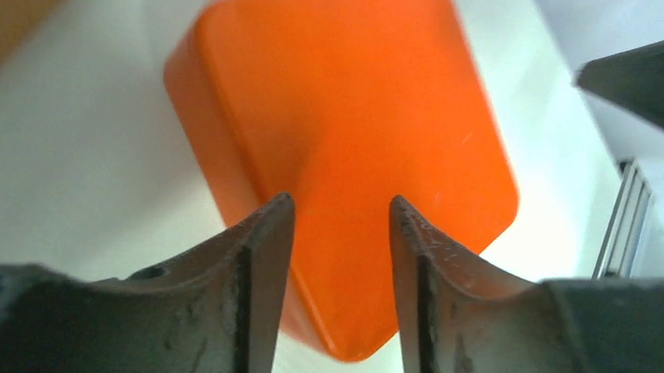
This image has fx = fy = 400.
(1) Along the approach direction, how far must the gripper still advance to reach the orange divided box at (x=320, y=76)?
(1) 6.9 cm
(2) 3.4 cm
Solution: (1) 6.9 cm
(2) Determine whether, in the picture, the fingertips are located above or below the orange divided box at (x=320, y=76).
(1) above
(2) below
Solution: (2) below
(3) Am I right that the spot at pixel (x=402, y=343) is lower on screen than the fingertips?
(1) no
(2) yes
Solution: (2) yes
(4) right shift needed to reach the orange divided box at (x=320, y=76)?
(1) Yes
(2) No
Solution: (2) No
